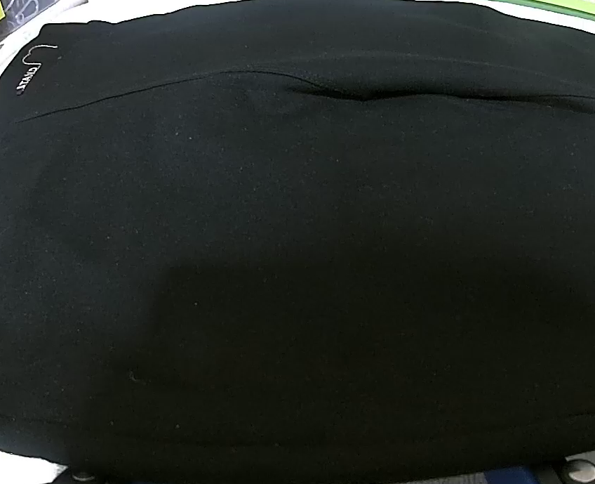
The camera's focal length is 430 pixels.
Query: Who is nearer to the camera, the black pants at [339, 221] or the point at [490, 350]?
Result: point at [490, 350]
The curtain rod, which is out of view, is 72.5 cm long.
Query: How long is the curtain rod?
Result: The curtain rod is 72.5 cm long.
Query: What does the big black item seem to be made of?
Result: Soft woven fabric
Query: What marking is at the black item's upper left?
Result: Small pale script-like lettering
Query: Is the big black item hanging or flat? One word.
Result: Flat
